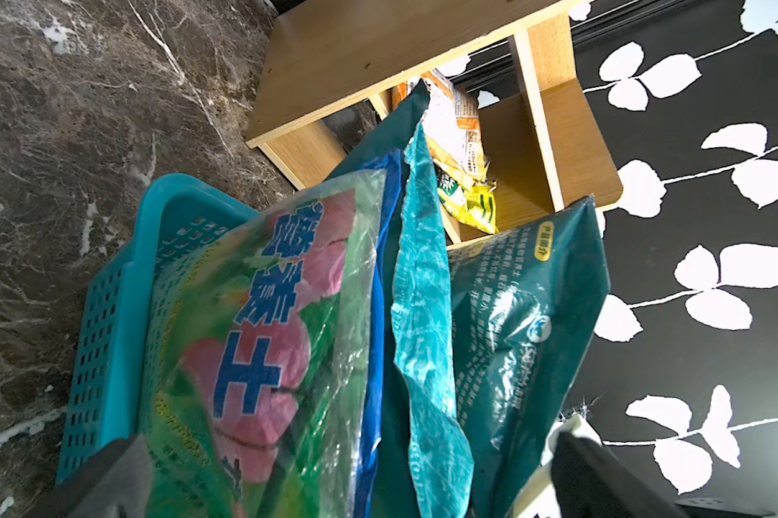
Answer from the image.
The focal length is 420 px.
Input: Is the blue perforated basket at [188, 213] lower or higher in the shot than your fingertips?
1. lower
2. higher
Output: 2.
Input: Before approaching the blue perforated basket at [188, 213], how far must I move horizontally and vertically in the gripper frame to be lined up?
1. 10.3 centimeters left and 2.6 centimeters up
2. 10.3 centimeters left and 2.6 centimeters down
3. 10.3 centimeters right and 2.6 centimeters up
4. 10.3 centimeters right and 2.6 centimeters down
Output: 2.
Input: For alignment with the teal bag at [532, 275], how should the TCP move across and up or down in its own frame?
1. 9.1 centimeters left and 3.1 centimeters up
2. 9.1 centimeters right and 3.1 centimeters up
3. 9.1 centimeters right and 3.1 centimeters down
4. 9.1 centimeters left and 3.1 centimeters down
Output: 3.
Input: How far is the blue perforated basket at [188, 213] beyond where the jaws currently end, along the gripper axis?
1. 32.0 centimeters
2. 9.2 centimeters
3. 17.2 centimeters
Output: 3.
